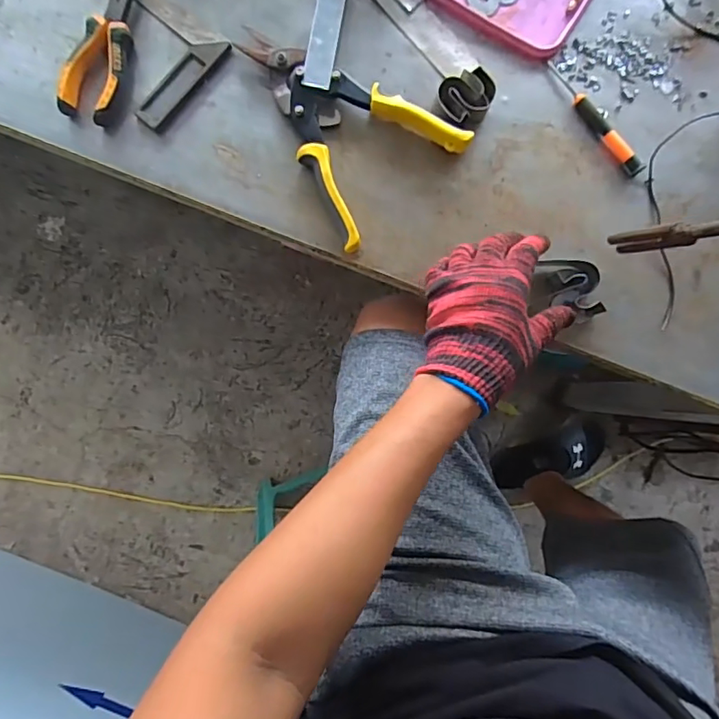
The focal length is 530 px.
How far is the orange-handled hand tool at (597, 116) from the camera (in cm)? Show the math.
Opposite edges: (548, 61), (638, 173)
Actual span across the line of sight ≈ 14.0 cm
Span in pixels = √((638 - 548)² + (173 - 61)²) = 144 px
Depth = focal length · actual span / span in pixels = 530 · 14.0 / 144 = 51.5 cm
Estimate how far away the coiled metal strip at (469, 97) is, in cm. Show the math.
Opposite edges: (465, 69), (465, 129)
Actual span across the line of sight ≈ 5.7 cm
Span in pixels = 129 - 69 = 60 px
Depth = focal length · actual span / span in pixels = 530 · 5.7 / 60 = 50.4 cm
